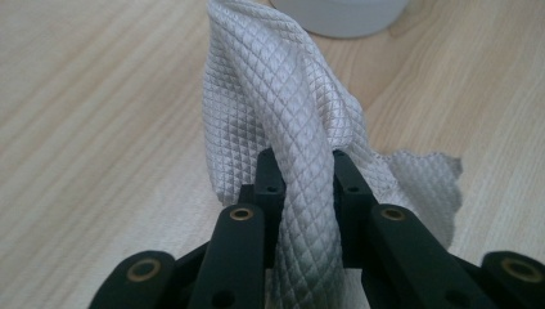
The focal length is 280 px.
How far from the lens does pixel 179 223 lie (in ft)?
0.378

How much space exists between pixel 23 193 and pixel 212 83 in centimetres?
9.3

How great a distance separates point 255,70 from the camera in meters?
0.083

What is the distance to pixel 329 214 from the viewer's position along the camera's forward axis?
74mm

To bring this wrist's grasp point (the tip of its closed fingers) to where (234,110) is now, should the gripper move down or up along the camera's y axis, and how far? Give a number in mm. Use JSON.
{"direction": "up", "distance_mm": 23}

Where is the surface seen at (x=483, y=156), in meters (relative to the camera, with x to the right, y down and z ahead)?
(0.100, 0.001, 0.130)

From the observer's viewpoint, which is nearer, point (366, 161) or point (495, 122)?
point (366, 161)

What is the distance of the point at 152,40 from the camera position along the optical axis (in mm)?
142

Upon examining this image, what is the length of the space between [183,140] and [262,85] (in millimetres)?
59

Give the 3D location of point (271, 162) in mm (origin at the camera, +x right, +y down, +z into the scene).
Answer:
(0, 3, 93)

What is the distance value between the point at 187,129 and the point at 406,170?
0.095 meters

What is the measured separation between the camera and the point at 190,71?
13.7 centimetres

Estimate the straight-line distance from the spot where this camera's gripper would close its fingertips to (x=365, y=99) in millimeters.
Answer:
54

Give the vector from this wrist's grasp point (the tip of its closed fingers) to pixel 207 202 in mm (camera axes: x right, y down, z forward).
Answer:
(-37, 14, 5)

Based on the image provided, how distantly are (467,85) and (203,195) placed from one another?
14.1 centimetres

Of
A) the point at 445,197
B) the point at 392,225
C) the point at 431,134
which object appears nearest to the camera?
the point at 392,225

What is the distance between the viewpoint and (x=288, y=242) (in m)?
0.072

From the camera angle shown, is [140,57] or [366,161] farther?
[140,57]

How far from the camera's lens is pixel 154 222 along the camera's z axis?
115 millimetres

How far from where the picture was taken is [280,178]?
8.4cm

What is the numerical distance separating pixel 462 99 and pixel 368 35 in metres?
0.057

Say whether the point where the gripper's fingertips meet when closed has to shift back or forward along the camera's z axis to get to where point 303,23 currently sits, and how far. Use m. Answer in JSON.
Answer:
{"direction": "forward", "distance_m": 0.031}

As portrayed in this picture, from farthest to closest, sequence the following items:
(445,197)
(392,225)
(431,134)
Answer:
(431,134) → (445,197) → (392,225)

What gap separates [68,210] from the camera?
115mm

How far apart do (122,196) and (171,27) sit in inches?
3.50

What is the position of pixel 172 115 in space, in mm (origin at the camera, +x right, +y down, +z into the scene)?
(-46, -18, 130)

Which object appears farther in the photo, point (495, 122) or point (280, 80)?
point (495, 122)
